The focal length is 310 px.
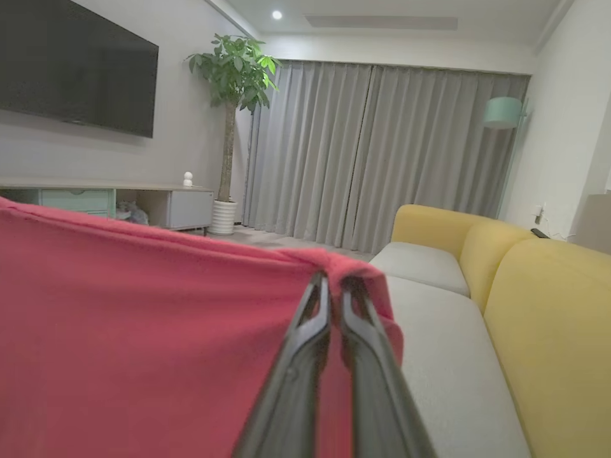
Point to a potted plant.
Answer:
[230, 126]

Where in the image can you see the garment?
(115,331)

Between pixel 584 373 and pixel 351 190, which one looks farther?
pixel 351 190

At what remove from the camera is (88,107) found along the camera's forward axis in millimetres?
2209

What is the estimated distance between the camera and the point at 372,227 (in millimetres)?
3595

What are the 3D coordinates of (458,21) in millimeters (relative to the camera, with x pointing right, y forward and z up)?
(1386, 2826, 1881)

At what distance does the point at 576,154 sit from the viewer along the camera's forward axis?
1441 mm

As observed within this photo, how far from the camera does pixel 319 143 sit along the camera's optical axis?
12.364 feet

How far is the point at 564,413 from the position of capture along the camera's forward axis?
0.480 metres

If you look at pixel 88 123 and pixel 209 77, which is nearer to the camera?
pixel 88 123

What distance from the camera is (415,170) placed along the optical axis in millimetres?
3376

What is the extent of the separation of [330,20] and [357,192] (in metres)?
1.781

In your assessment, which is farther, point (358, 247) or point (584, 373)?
point (358, 247)

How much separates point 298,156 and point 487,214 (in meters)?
2.234

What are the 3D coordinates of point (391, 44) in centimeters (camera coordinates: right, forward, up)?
(90.8, 334.9, 194.0)

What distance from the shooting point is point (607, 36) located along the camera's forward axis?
1.357 m

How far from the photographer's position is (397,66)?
3371mm

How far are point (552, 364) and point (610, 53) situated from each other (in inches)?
61.53

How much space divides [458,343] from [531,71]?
3224 millimetres
